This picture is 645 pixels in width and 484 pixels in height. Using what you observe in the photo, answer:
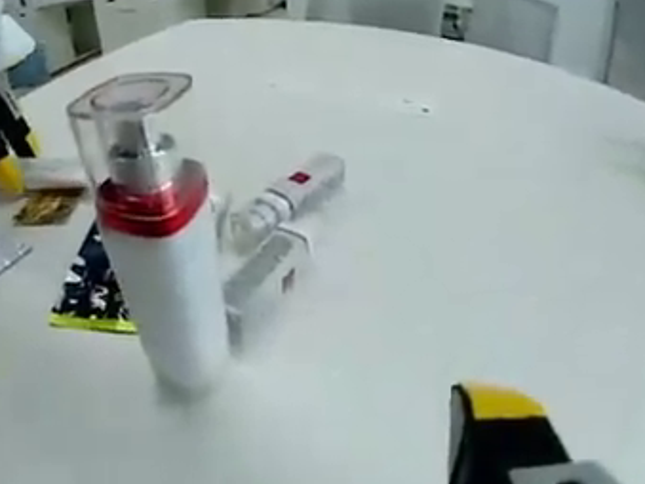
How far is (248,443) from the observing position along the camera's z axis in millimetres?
187

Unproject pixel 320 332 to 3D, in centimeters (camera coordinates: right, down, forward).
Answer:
(0.0, 5.6, 24.7)

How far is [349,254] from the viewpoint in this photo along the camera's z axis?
30.1cm

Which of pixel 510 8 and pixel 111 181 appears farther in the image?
pixel 510 8

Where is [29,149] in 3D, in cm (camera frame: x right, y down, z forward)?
(-31.3, -10.0, 34.0)

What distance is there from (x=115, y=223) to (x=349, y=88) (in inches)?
19.91

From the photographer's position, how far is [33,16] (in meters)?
2.366

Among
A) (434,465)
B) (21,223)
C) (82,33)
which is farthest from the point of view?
(82,33)

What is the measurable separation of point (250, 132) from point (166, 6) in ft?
7.951

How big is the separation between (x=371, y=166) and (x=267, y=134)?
0.129m

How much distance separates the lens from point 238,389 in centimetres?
21.1

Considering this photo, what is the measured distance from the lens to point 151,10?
87.09 inches

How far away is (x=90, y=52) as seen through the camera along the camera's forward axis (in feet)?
9.982

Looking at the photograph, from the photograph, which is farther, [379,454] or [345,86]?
[345,86]

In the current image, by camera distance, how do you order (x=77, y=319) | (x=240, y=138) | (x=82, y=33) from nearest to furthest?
1. (x=77, y=319)
2. (x=240, y=138)
3. (x=82, y=33)

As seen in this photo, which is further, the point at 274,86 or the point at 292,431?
the point at 274,86

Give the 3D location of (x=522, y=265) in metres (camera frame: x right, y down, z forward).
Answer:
(0.169, 0.022, 0.304)

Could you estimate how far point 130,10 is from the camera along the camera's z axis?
2.242 m

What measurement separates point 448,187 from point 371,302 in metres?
0.172

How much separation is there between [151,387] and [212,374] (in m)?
0.038

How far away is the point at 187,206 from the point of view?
134mm

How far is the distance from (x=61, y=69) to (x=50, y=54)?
0.199 m

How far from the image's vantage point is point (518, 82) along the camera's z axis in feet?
2.282
